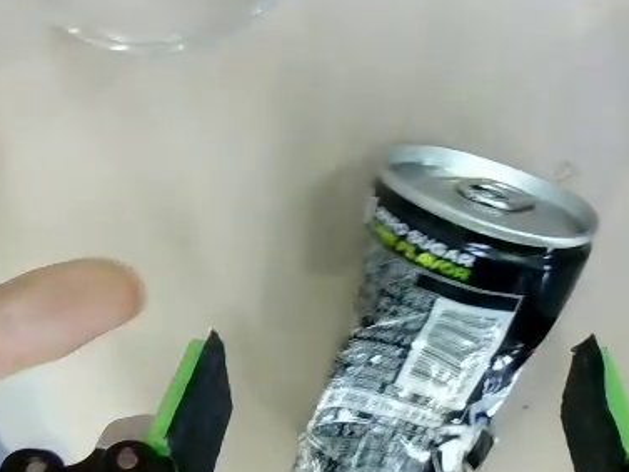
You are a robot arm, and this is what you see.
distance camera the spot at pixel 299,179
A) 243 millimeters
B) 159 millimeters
B) 159 millimeters

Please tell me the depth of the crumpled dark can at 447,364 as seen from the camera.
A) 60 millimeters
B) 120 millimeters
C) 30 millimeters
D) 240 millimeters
B) 120 millimeters

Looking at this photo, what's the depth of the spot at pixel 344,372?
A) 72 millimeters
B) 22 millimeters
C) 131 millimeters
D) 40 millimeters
C) 131 millimeters

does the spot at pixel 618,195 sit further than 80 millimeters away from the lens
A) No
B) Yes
B) Yes

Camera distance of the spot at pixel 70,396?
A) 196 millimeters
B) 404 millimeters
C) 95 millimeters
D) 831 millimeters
A) 196 millimeters

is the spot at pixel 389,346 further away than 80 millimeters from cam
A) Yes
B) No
A) Yes

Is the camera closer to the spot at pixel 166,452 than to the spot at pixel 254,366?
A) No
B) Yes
B) Yes

